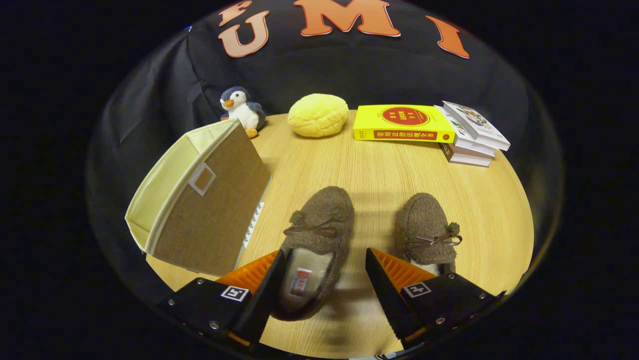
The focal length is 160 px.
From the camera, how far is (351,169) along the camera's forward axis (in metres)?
0.352

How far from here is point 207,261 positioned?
0.169 metres

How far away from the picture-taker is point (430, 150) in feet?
1.149

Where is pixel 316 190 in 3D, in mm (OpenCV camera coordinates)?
(-19, 9, 331)

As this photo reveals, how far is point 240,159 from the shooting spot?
0.825 feet

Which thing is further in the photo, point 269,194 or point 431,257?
point 269,194

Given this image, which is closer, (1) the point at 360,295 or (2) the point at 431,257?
(2) the point at 431,257

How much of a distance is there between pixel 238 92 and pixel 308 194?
453 millimetres

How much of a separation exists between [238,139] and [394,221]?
31.0cm

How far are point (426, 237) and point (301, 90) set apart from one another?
0.710 metres

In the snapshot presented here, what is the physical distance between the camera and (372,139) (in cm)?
40.0

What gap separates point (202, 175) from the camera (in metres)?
0.171

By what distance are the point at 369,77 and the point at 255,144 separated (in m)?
0.486

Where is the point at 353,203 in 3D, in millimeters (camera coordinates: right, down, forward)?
(51, 35, 299)

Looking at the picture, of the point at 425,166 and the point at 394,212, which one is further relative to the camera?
the point at 425,166

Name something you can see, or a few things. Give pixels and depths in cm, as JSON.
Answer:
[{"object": "table", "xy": [389, 175], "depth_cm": 32.4}, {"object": "box", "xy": [199, 200], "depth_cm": 16.7}]

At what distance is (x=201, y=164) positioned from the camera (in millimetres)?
168

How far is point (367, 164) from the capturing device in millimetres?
354
